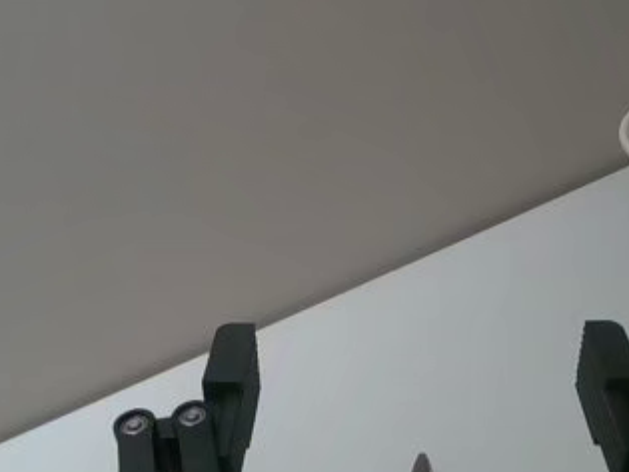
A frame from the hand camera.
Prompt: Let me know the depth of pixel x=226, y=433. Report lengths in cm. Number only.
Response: 16

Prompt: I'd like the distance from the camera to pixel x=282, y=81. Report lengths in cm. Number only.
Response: 39

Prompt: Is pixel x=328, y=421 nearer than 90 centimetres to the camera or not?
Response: yes

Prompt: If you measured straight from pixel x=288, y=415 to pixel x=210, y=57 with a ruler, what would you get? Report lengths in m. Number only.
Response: 0.17

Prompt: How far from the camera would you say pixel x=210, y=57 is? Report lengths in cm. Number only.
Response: 38

